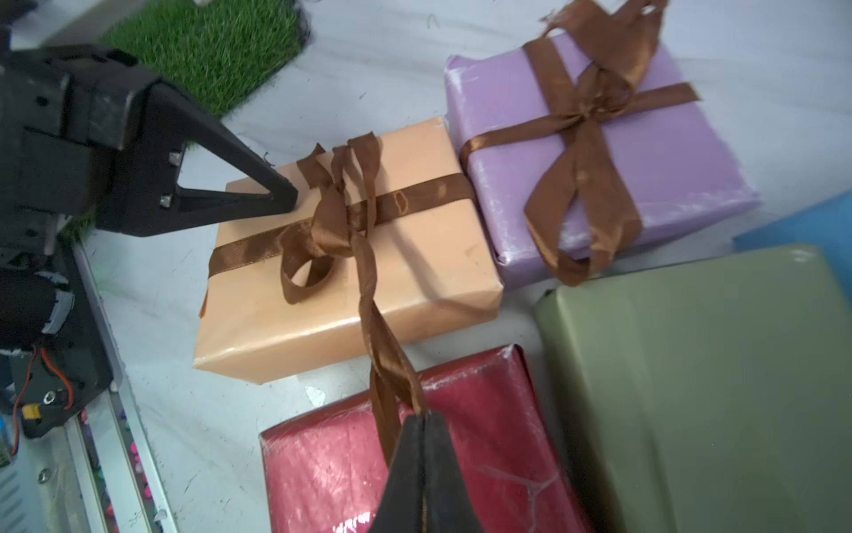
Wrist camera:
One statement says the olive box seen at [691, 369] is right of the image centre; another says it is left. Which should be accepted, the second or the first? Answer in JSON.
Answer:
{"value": "the first"}
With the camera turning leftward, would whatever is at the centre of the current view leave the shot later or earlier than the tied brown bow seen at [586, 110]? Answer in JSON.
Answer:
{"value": "later"}
